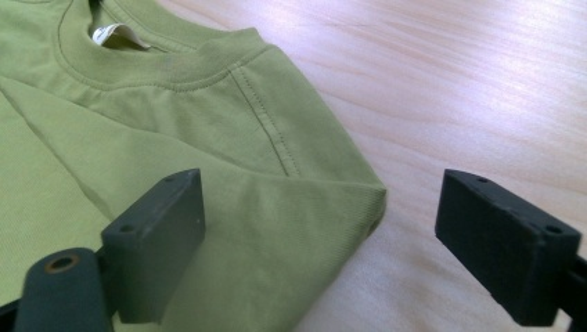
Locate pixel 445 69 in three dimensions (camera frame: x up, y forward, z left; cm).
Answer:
(5.1, 16.0, -8.1)

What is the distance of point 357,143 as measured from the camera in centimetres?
13.7

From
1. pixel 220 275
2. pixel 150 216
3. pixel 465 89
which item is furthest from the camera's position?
pixel 465 89

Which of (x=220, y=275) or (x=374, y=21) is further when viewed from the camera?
(x=374, y=21)

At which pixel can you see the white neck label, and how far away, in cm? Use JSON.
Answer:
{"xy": [101, 35], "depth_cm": 16.8}

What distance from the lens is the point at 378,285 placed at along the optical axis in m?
0.106

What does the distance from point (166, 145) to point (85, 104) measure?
6.9 centimetres

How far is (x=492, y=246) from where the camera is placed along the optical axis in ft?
0.239

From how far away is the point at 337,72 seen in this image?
160 mm

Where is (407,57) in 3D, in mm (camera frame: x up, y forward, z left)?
(60, 166, -63)

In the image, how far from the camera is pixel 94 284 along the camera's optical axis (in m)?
0.051

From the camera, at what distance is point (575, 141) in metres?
0.135

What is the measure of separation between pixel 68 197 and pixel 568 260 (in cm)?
15.5

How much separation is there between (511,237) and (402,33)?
14.4cm

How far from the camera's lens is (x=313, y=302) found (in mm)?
91

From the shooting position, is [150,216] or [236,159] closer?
[150,216]

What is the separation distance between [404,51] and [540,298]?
0.458ft

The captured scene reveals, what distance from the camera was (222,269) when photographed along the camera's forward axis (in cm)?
9.0
